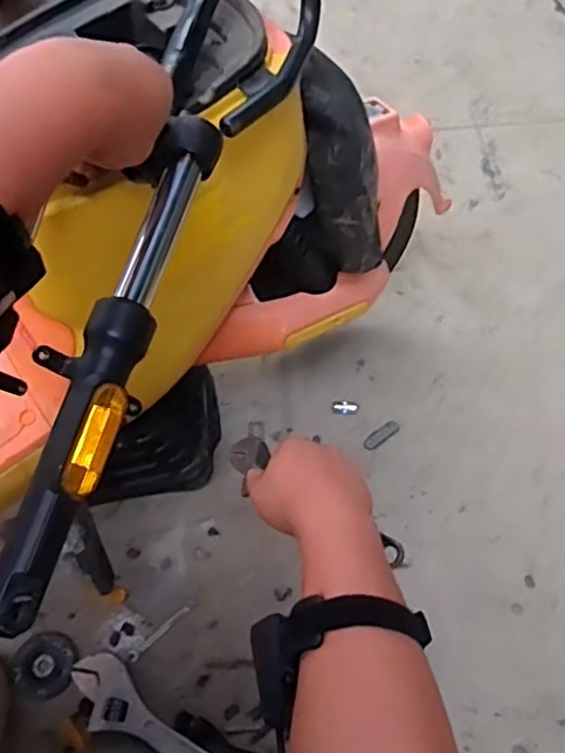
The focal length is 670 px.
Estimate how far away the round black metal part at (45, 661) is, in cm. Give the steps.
Edge pixels: (44, 631), (44, 701)
Physical span ≈ 9.8 cm
Span in the image = 701 − 631 = 70 px
Distance = focal length × physical span ÷ span in the image = 670 × 9.8 ÷ 70 = 93.8 cm
